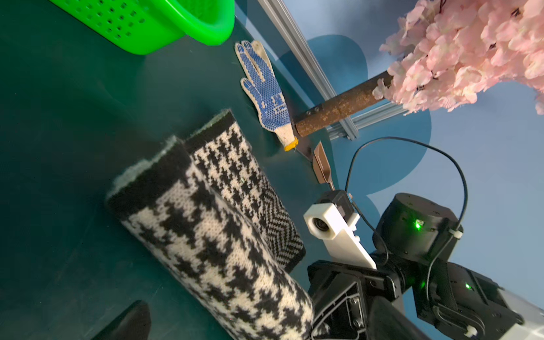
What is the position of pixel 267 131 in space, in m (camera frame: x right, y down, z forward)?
(-0.011, -0.067, 0.416)

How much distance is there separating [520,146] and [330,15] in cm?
61.2

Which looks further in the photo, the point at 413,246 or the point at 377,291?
the point at 413,246

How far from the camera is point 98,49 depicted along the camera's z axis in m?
0.187

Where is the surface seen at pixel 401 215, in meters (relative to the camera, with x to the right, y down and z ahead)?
(0.152, 0.050, 0.271)

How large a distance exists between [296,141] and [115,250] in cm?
35.6

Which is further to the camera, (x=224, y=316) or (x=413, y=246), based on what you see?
(x=413, y=246)

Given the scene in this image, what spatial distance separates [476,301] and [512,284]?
1.686 feet

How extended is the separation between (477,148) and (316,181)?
0.492 meters

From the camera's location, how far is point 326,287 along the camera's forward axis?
0.231 metres

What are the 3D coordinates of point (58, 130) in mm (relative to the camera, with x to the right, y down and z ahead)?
(-151, -27, 149)

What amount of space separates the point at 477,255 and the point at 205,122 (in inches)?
30.22

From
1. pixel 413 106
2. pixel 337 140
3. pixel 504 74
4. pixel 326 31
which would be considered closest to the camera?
pixel 504 74

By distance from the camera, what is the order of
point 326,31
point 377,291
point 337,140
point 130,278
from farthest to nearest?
point 337,140 → point 326,31 → point 377,291 → point 130,278

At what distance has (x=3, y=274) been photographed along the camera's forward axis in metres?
0.112

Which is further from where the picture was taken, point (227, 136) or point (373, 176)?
point (373, 176)

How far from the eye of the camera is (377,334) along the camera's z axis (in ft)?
0.292

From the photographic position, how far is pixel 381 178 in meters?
0.775

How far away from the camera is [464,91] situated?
1.287ft

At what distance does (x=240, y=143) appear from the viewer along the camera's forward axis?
0.255 meters

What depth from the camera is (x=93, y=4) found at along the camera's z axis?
161mm

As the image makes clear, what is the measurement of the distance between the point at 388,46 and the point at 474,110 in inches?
18.29

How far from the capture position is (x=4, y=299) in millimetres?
110
